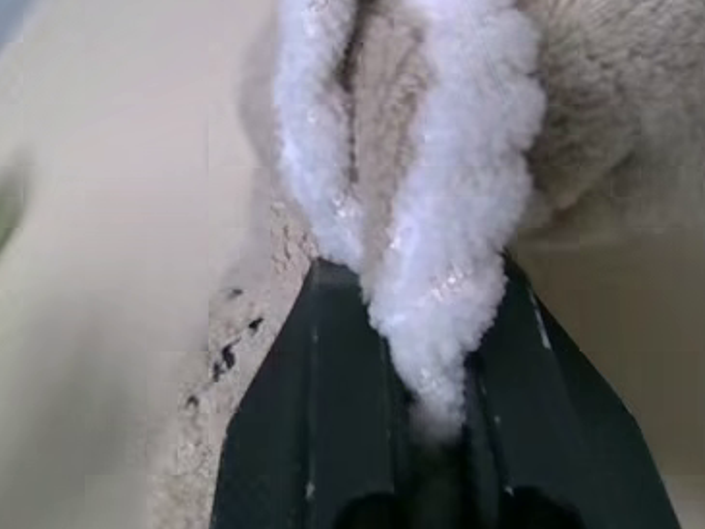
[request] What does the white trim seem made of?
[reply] Fluffy, fleece-like fabric.
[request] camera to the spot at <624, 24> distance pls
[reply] 7.7 cm
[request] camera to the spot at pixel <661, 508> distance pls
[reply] 6.1 cm
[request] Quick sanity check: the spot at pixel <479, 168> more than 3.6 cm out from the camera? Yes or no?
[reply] yes
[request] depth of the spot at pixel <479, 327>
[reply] 6.6 cm
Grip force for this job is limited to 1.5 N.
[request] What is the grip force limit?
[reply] The grip force limit is 1.5 N.
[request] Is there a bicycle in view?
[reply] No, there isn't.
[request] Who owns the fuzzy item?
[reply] Can't tell from the photo.
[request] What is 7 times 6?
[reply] It's 42.
